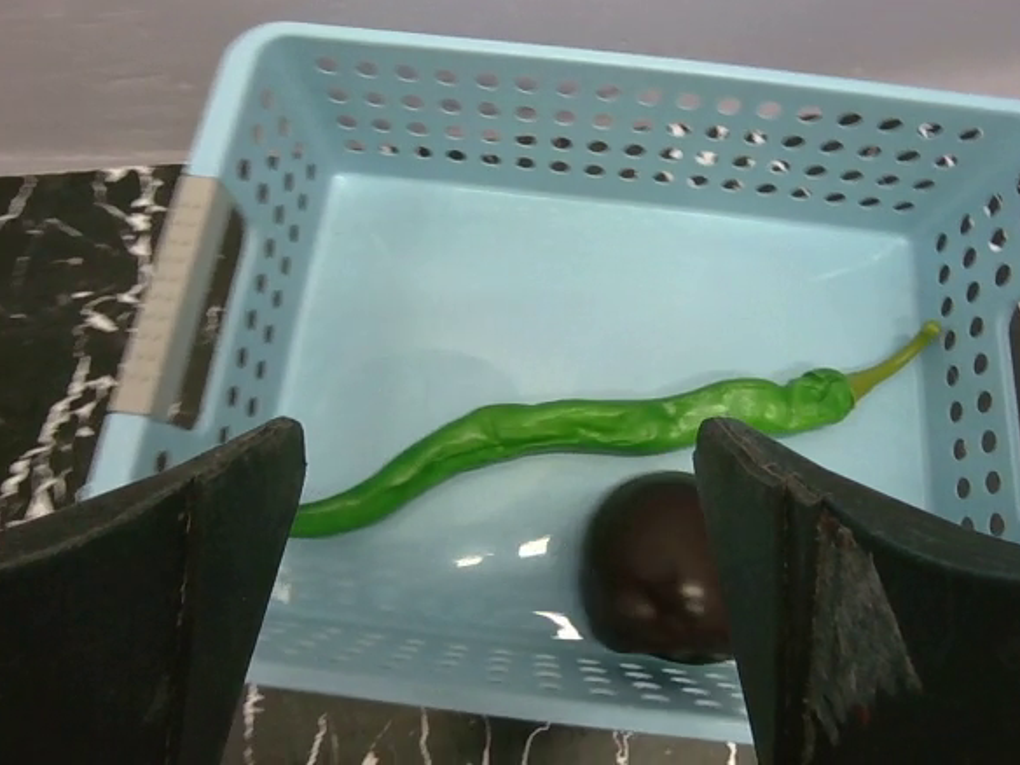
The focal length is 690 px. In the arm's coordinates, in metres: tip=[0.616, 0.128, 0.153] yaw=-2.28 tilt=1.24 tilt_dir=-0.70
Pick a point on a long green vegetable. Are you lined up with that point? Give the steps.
Long green vegetable: at (491, 434)
Where the gripper would land if it went straight down: (513, 511)
Gap right in the picture ≈ -0.009 m
Gap up in the picture ≈ 0.027 m
Picture right, in the arm's axes = (cos(yaw), sin(yaw)) = (cos(-2.28), sin(-2.28)) = (-0.651, -0.759)
Picture up, in the arm's axes = (-sin(yaw), cos(yaw)) = (0.759, -0.651)
Move = gap right × picture right + gap up × picture up = -0.009 × (-0.651, -0.759) + 0.027 × (0.759, -0.651) = (0.026, -0.011) m
Target = tip + move = (0.616, 0.128) + (0.026, -0.011) = (0.642, 0.117) m
Distance to move = √(0.026² + (-0.011)²) = 0.028 m
Lined up (within 0.02 m)? 0.028 ≥ 0.02, so no
